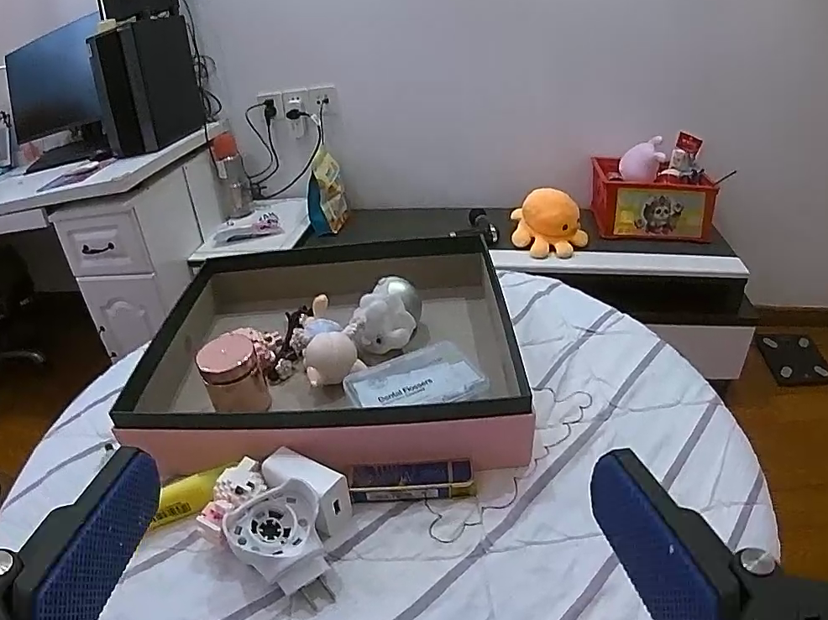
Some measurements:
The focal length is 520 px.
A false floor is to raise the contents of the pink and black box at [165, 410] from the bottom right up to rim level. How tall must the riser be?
about 51 mm
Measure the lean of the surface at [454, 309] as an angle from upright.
about 87 degrees
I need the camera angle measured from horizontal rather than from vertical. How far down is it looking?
about 32 degrees
